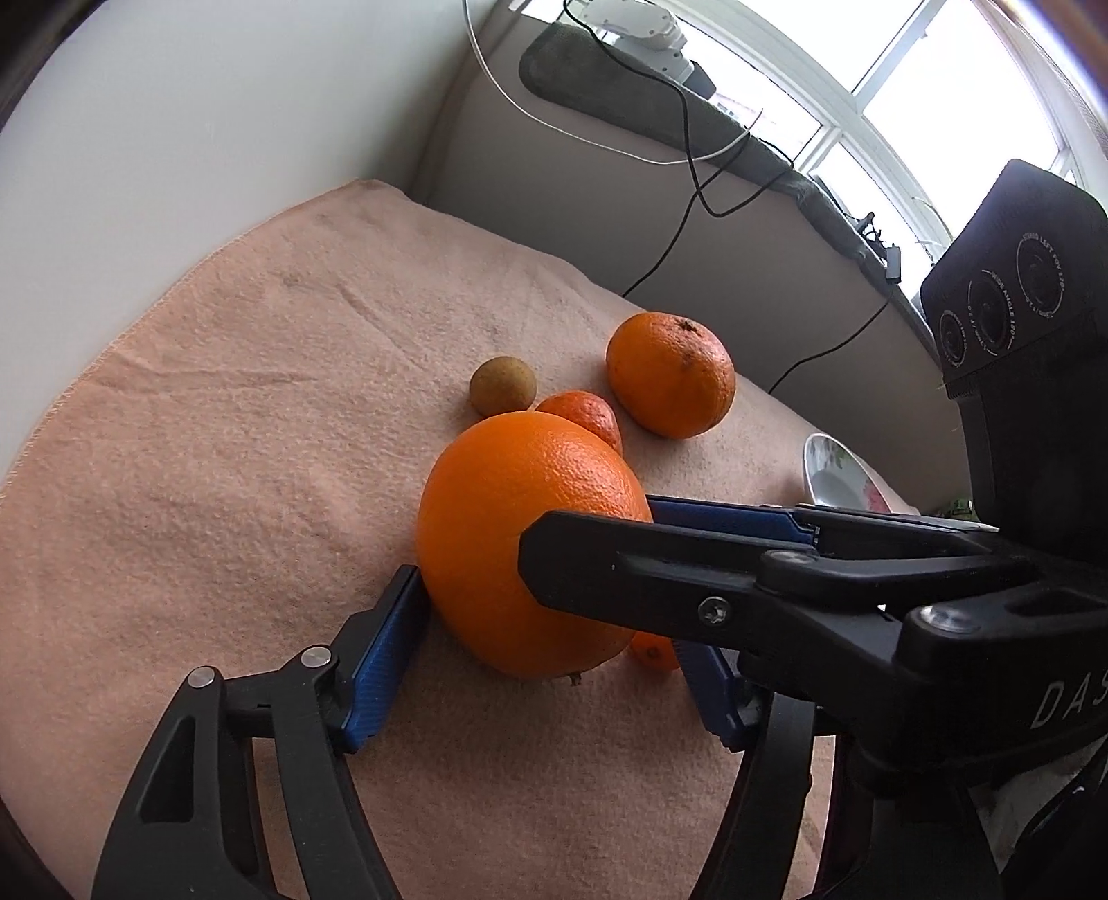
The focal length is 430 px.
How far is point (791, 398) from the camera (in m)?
0.513
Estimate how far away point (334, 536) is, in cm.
11.5
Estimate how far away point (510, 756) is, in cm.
9.9
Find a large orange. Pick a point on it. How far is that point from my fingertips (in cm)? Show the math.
Where the fingertips would meet: pixel (544, 571), depth ≈ 13.1 cm
Large orange: pixel (671, 373), depth ≈ 19.3 cm
Ahead = object depth - fingertip depth = 19.3 - 13.1 = 6.2 cm
Right of the fingertips ≈ 6.0 cm
Down from the fingertips ≈ -7.6 cm
Distance = √(ahead² + right² + down²) = √(6.2² + 6.0² + (-7.6)²) = 11.5 cm
